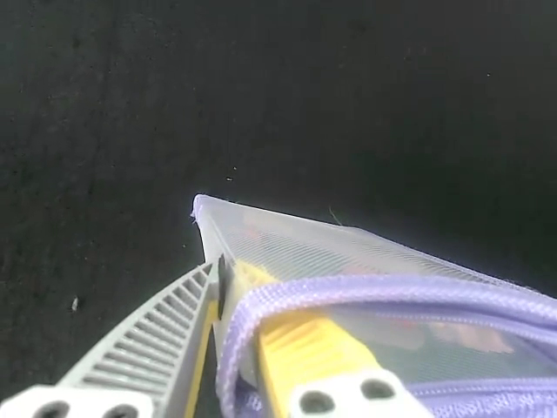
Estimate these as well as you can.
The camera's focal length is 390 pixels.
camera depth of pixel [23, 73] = 28.5 cm
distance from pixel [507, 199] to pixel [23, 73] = 38.1 cm
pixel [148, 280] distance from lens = 28.4 cm
